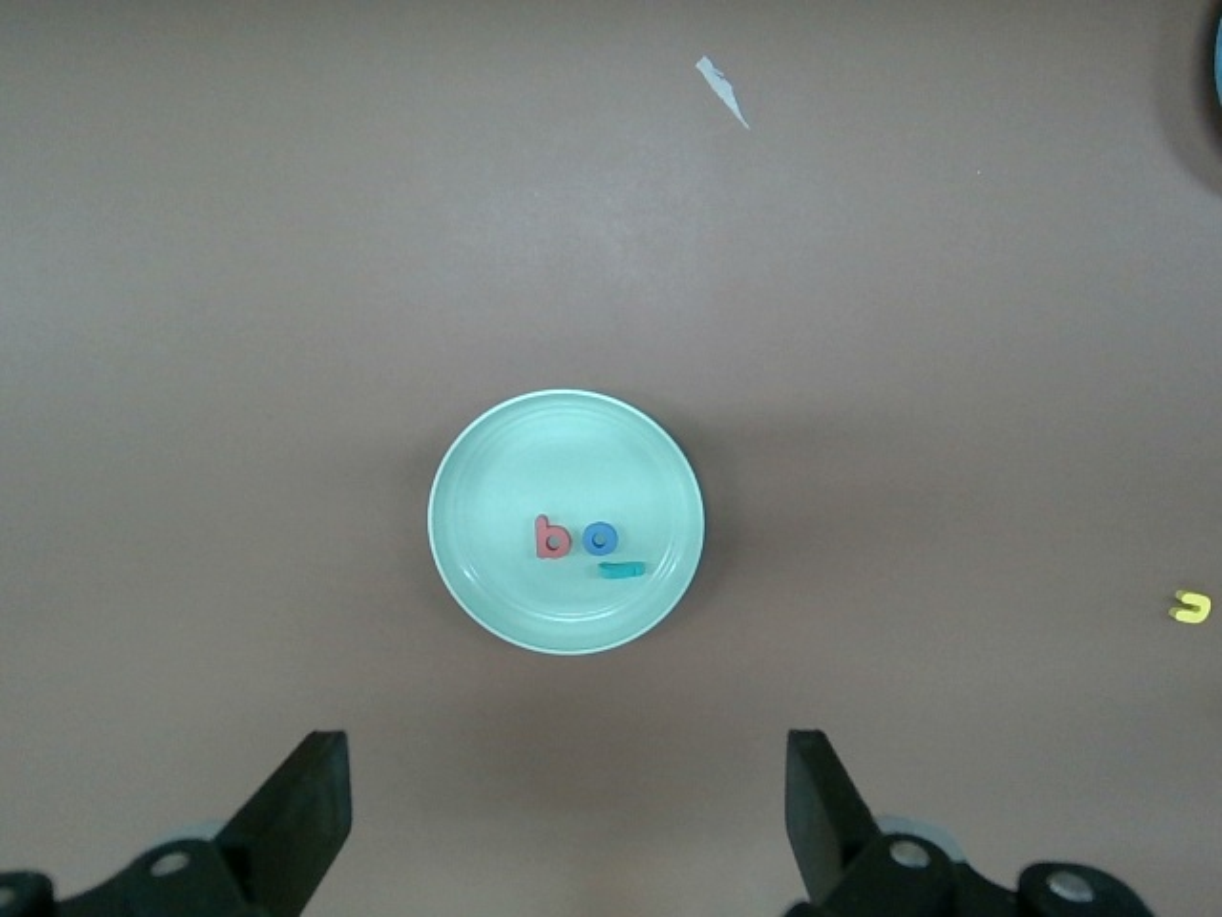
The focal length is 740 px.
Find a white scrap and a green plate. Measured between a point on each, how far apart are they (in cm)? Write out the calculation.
White scrap: at (715, 77), depth ≈ 49.3 cm
Green plate: at (579, 459), depth ≈ 54.2 cm
Difference in the image plane ≈ 27.2 cm
Depth difference = 54.2 − 49.3 = 4.9 cm
Total distance = √(difference in the image plane² + depth difference²) = √(27.2² + 4.9²) = 27.6 cm
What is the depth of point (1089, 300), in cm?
52.0
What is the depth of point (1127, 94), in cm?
49.2
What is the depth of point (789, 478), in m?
0.549
